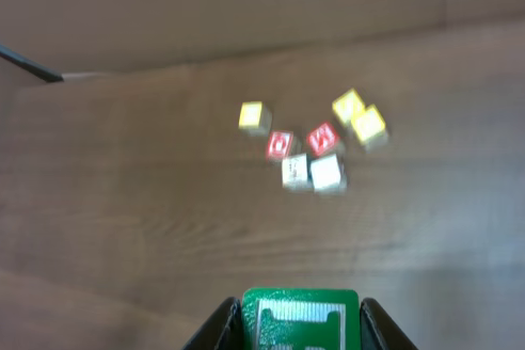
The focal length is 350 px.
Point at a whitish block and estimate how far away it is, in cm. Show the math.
Position in the image: (329, 179)
Edge pixels: (324, 157), (331, 192)
Span in the image = √((331 - 324)² + (192 - 157)²) = 36 px
Actual span ≈ 4.0 cm
Distance from the camera = focal length × actual span / span in the image = 350 × 4.0 / 36 = 38.9 cm
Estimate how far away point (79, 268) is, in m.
0.535
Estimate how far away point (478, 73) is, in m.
0.368
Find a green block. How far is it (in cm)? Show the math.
Position in the image: (300, 321)
Edge pixels: (245, 336), (359, 336)
Span in the image = 359 - 245 = 114 px
Actual span ≈ 2.9 cm
Distance from the camera = focal length × actual span / span in the image = 350 × 2.9 / 114 = 8.9 cm
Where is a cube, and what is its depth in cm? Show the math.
Position in the image: (255, 115)
Edge pixels: (255, 101), (255, 134)
Span in the image = 134 - 101 = 33 px
Actual span ≈ 4.2 cm
Distance from the camera = focal length × actual span / span in the image = 350 × 4.2 / 33 = 44.5 cm
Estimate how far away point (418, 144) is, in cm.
37.5
